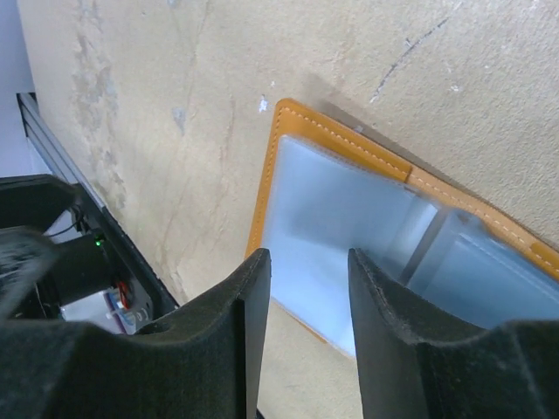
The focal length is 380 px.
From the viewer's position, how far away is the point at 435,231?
4.63 inches

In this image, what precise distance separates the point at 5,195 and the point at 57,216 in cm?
1.8

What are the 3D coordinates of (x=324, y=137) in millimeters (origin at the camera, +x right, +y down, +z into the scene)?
(17, -27, 140)

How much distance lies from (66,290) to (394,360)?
401 millimetres

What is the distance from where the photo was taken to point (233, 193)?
0.224 metres

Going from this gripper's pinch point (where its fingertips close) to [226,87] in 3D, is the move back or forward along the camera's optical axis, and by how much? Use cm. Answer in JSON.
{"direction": "forward", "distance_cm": 4.9}

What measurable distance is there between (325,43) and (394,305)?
102 mm

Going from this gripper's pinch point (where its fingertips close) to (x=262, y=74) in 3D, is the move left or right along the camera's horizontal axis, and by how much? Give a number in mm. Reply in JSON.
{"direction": "left", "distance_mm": 19}

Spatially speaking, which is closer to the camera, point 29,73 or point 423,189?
point 423,189

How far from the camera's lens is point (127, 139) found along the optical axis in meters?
0.322

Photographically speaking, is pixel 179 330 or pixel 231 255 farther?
pixel 231 255

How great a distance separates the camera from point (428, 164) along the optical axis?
12.5 centimetres

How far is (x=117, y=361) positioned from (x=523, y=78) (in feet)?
0.366

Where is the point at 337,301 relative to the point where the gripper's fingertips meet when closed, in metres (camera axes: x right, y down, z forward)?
(0.013, 0.021, 0.010)

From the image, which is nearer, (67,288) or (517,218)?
(517,218)

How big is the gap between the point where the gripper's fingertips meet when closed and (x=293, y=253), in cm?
1.6

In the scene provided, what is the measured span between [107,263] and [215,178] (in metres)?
0.236

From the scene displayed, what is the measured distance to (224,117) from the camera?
0.207 meters

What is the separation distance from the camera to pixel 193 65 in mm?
215

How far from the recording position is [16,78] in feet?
1.775

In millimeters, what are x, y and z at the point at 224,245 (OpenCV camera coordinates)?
(-36, 24, 252)

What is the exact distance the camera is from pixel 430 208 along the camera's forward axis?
0.391 feet

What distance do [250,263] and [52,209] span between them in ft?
0.275

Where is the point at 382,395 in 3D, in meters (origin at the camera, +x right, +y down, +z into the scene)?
(0.021, 0.039, 0.076)

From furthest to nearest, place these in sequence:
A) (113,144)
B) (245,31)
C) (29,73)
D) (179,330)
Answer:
(29,73) > (113,144) > (245,31) > (179,330)

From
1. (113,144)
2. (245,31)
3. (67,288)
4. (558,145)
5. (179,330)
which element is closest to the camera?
(179,330)

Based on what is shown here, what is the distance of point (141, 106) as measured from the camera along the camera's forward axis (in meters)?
0.281
